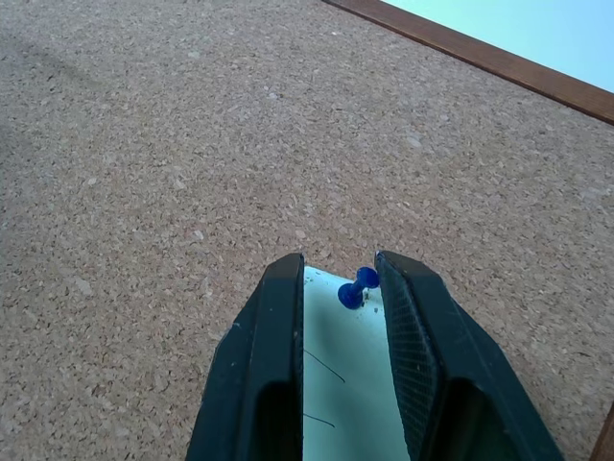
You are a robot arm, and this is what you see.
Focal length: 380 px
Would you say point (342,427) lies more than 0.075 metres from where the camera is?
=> Yes.
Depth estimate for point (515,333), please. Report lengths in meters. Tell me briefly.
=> About 0.113 metres from the camera.
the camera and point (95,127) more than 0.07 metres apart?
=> Yes.
